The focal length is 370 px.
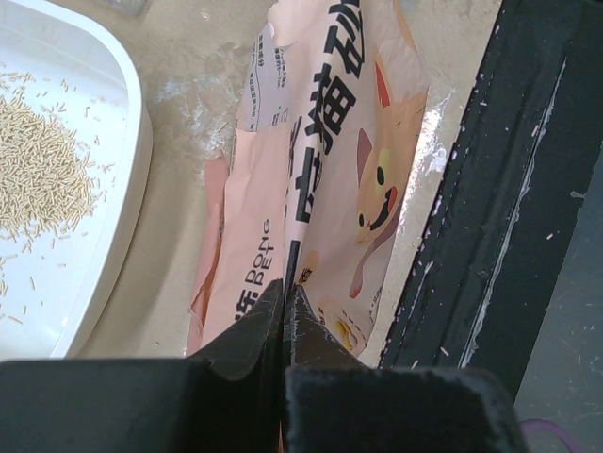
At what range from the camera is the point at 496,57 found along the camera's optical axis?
30.5 centimetres

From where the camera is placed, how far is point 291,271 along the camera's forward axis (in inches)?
5.26

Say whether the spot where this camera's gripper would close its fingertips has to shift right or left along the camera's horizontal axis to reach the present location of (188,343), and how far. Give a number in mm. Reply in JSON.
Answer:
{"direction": "left", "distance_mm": 88}

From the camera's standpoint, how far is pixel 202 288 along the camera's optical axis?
0.295m

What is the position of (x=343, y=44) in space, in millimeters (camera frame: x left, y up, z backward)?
(-14, 72, -143)

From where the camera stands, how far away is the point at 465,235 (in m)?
0.297

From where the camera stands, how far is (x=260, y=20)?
1.016 feet

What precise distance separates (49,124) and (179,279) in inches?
6.67

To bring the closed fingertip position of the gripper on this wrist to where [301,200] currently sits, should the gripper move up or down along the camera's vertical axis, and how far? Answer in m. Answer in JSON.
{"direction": "up", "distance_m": 0.035}

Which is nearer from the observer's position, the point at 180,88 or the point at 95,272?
the point at 95,272

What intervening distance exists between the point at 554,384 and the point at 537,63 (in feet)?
0.855

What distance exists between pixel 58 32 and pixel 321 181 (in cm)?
22.8

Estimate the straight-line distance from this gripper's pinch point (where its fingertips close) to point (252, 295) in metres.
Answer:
0.023

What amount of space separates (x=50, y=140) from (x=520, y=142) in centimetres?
38.8

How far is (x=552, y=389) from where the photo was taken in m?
0.287

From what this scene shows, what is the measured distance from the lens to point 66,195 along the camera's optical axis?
0.975 ft

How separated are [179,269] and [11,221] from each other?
0.143 metres

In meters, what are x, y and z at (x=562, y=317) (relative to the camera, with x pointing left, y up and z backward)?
(-0.203, -0.070, -0.290)

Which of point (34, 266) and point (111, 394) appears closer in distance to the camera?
point (111, 394)

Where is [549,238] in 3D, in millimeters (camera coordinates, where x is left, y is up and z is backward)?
(-195, -7, -293)

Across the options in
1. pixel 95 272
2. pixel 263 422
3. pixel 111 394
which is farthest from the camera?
pixel 95 272

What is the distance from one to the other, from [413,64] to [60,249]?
0.298 meters

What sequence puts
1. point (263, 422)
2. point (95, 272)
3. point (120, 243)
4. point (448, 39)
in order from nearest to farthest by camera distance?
1. point (263, 422)
2. point (95, 272)
3. point (120, 243)
4. point (448, 39)

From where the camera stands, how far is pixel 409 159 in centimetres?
22.2

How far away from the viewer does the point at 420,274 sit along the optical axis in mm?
297

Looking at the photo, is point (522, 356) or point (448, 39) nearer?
point (522, 356)

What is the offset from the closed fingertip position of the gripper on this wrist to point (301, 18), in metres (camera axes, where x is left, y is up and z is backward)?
(-0.005, 0.116, -0.011)
